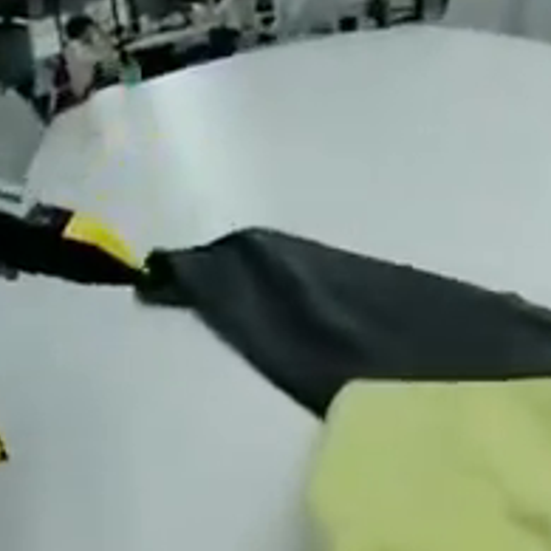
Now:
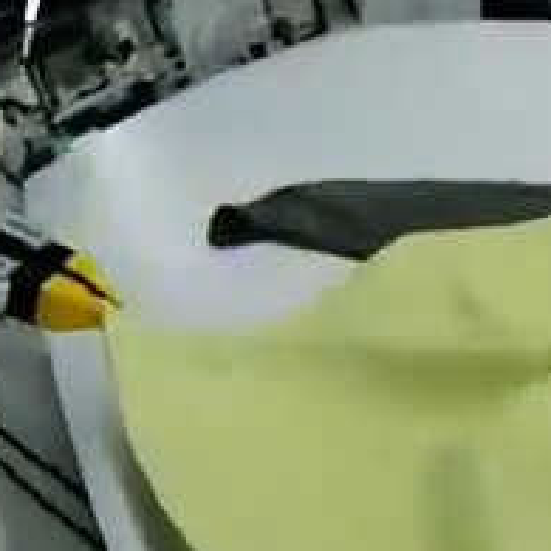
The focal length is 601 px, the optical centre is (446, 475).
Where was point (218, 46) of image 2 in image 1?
[309, 11]
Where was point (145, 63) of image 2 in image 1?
[234, 11]
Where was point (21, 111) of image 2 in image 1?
[98, 33]
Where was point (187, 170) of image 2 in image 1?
[184, 164]
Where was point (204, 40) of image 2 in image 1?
[297, 2]
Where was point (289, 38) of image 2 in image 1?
[382, 18]
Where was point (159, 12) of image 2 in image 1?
out of view
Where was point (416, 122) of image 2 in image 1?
[442, 166]
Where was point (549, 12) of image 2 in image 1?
out of view
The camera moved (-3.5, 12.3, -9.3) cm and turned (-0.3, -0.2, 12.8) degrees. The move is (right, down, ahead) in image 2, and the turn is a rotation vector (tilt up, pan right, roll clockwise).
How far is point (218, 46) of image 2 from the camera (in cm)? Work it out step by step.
In image 1: (309, 11)
Lens distortion: too large to triangulate
Depth ≈ 409.2 cm
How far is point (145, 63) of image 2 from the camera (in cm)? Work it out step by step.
In image 1: (234, 11)
Lens distortion: too large to triangulate
Depth ≈ 383.3 cm
